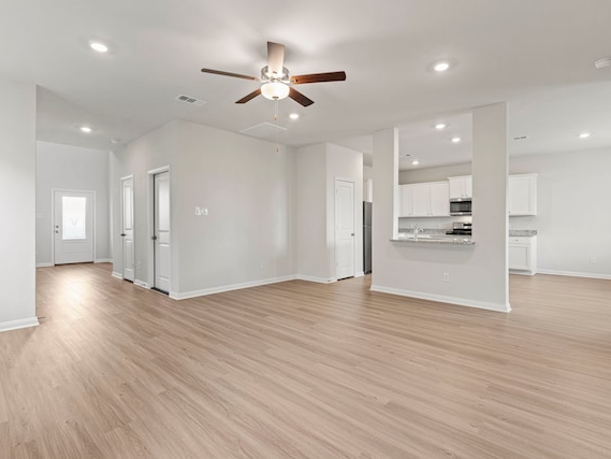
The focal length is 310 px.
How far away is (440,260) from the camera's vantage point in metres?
4.91

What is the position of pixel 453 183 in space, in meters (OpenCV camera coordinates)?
(3.90, -1.21, 8.30)

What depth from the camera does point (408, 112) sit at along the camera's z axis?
4.64 meters

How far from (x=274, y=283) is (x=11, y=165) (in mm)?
4344

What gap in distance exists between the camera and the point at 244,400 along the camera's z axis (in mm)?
2179

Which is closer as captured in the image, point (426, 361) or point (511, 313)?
point (426, 361)

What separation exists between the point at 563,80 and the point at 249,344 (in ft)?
14.8

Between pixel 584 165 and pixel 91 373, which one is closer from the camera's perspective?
pixel 91 373

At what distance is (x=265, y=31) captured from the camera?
2.66 m

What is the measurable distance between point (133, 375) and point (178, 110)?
359 centimetres

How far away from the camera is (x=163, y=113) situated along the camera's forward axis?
185 inches

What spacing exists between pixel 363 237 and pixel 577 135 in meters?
4.50

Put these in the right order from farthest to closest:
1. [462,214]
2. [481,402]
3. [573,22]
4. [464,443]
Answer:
1. [462,214]
2. [573,22]
3. [481,402]
4. [464,443]

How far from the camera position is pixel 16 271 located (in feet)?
12.0

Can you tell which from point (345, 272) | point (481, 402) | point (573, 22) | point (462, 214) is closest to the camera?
point (481, 402)

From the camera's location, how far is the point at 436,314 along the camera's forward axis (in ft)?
13.8

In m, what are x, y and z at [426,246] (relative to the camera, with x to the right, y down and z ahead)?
(1.95, 0.28, 5.06)

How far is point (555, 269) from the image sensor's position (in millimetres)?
7405

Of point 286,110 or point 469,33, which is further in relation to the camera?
point 286,110

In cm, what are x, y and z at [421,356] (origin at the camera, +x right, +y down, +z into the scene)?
(106, 116, 288)

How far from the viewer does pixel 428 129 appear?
5.53 meters

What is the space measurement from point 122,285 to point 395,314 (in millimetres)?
5159

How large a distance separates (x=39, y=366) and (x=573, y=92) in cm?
646
